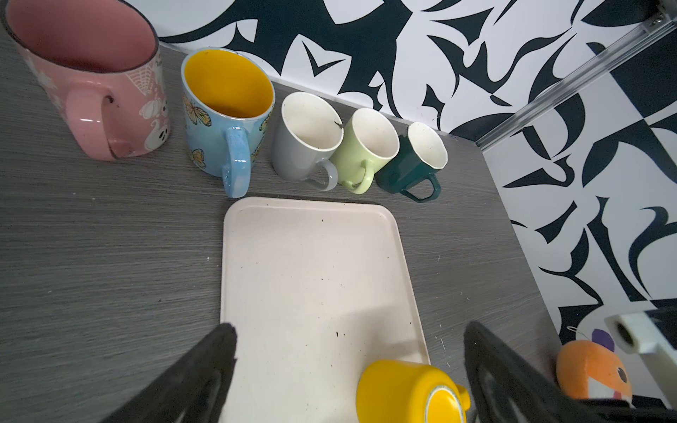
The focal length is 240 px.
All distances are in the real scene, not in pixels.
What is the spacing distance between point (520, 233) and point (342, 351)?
25.78 inches

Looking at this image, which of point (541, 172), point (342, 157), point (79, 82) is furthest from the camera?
point (541, 172)

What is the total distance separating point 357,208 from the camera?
1.303 feet

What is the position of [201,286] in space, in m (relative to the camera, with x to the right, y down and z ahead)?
(-0.154, 0.083, 0.253)

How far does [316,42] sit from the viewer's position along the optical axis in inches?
16.41

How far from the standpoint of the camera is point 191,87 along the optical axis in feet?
0.77

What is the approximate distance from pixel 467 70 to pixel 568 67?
11.15 inches

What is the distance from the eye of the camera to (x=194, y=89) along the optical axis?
0.24 m

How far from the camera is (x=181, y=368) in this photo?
0.227ft

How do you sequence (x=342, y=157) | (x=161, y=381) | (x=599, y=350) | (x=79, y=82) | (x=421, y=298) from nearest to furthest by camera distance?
(x=161, y=381) < (x=79, y=82) < (x=342, y=157) < (x=421, y=298) < (x=599, y=350)

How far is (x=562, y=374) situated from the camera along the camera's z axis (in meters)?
0.47

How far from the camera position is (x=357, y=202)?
16.18 inches

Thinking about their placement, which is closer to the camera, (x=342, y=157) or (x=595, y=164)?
(x=342, y=157)

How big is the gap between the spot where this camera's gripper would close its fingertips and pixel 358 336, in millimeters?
250

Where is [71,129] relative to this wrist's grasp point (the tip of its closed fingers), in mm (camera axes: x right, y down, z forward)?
(-195, -100, 73)

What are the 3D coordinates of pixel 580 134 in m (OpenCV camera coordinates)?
(0.595, -0.162, 0.597)

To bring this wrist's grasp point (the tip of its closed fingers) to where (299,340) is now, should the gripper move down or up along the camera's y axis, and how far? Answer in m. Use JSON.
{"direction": "down", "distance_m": 0.101}

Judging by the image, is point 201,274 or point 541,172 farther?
point 541,172

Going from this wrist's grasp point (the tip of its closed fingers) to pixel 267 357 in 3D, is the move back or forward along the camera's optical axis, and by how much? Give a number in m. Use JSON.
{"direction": "forward", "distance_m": 0.161}

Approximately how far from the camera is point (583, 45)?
0.54 meters

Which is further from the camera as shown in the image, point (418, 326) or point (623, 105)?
point (623, 105)

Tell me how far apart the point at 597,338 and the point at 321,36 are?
80.7 cm

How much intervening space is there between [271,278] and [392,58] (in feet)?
1.46

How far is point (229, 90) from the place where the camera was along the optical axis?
273mm

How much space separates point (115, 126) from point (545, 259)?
0.89m

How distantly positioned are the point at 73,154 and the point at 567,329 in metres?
0.96

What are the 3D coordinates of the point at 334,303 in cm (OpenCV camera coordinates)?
(-1.4, 12.6, 31.8)
